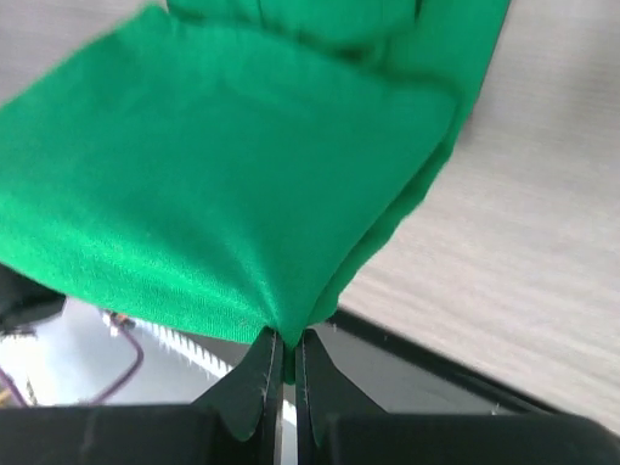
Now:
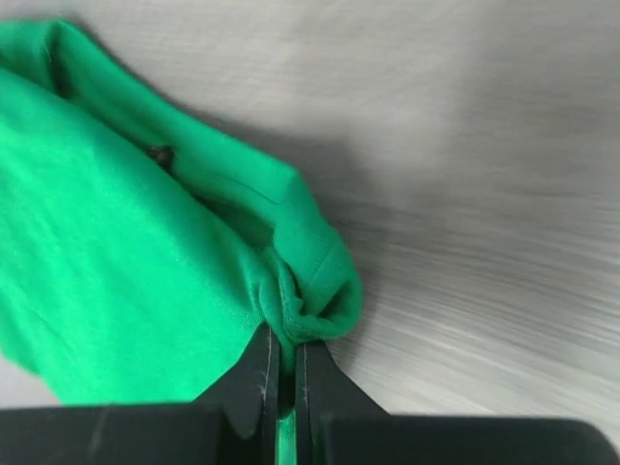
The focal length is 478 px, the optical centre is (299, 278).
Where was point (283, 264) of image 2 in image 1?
moved
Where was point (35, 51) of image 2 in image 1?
out of view
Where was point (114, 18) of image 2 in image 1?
out of view
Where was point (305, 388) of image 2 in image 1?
on the gripper
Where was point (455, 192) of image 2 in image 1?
out of view
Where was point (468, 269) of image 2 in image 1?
out of view
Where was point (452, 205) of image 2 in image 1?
out of view
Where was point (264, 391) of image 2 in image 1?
on the gripper
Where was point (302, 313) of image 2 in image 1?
moved
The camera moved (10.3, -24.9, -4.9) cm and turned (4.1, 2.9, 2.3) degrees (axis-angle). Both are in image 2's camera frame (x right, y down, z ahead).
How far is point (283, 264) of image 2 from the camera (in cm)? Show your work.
In image 1: it moved, so can't triangulate
Estimated depth ≈ 14.0 cm
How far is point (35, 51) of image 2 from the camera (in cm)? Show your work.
In image 1: out of view, so can't triangulate
Estimated depth ≈ 18.7 cm
